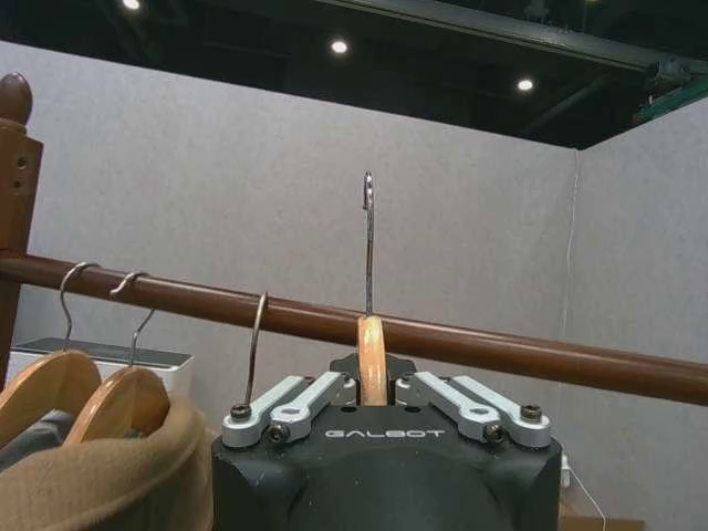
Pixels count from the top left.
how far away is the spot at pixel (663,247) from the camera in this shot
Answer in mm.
1505 mm
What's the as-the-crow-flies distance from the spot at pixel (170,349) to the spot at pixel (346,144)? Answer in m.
1.157 m
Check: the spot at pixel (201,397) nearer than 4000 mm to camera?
yes
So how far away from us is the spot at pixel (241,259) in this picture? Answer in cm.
187.3 cm
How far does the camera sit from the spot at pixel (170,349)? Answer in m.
1.809 m
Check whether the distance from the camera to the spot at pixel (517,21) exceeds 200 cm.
yes
